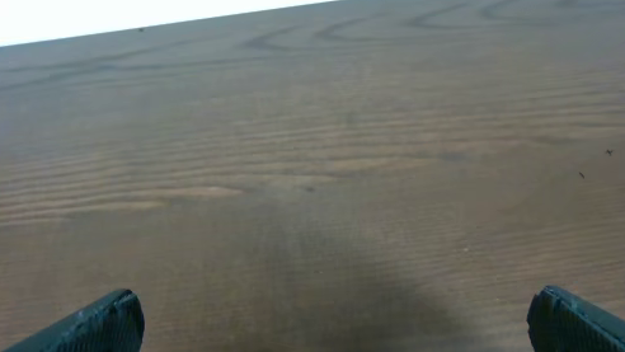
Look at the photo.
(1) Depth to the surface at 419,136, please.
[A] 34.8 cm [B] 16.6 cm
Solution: [A] 34.8 cm
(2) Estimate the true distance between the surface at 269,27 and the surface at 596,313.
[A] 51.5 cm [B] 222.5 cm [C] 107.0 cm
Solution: [A] 51.5 cm
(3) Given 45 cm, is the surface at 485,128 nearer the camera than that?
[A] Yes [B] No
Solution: [A] Yes
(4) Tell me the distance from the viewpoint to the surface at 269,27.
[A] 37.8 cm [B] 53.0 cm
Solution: [B] 53.0 cm
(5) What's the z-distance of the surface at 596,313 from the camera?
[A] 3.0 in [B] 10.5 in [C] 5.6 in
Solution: [A] 3.0 in
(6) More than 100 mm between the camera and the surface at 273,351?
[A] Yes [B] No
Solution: [A] Yes
